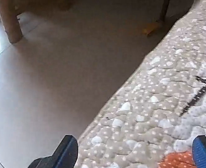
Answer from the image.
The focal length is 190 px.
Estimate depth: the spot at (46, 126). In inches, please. 20.1 inches
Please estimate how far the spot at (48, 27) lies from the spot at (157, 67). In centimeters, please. 57.7 centimeters
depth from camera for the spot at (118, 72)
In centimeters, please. 60.3 centimeters
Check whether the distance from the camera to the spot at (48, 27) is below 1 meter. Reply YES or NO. YES
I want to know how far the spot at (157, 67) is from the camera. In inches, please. 9.8 inches
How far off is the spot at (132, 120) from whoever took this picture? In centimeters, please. 20.3 centimeters
